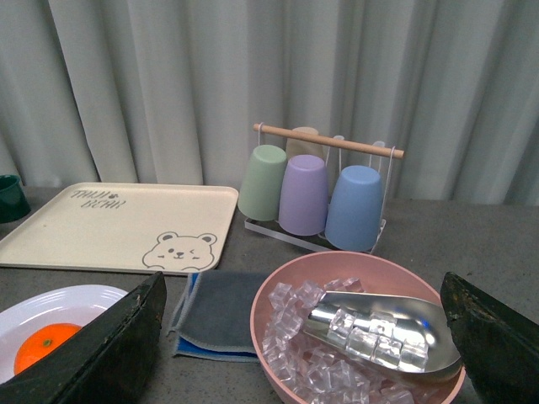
The left/right gap between the gripper fingers and the scoop near (419, 321) measures 13 cm right.
The separation between the fingertips and the pink bowl near (382, 277) measures 32 cm.
The axial distance from the jaws to the scoop near (419, 321) is 14 cm.
In the eye-in-hand camera, the up/down gap between the gripper's aim and the scoop near (419, 321) is 18 cm down.
